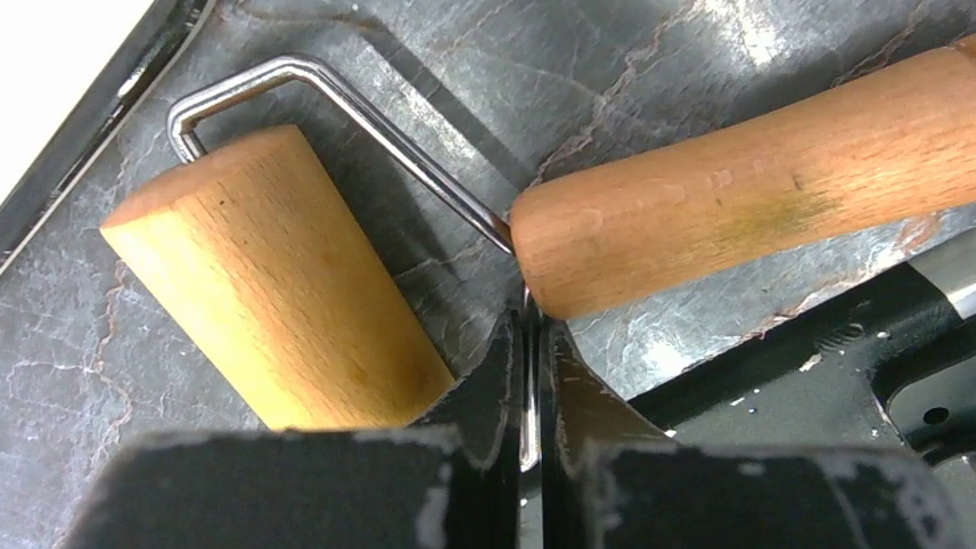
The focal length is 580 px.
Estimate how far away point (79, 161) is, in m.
0.118
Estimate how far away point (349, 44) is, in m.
0.117
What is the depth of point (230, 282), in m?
0.107
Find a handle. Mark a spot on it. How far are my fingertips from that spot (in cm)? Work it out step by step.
Where the fingertips would meet: pixel (534, 329), depth ≈ 14.9 cm
Handle: pixel (956, 128), depth ≈ 9.4 cm
Forward = object depth - fingertip depth = 9.4 - 14.9 = -5.5 cm
Right of the fingertips ≈ 7.0 cm
Down from the fingertips ≈ -4.0 cm
Straight-line distance = √(forward² + right² + down²) = √((-5.5)² + 7.0² + (-4.0)²) = 9.8 cm
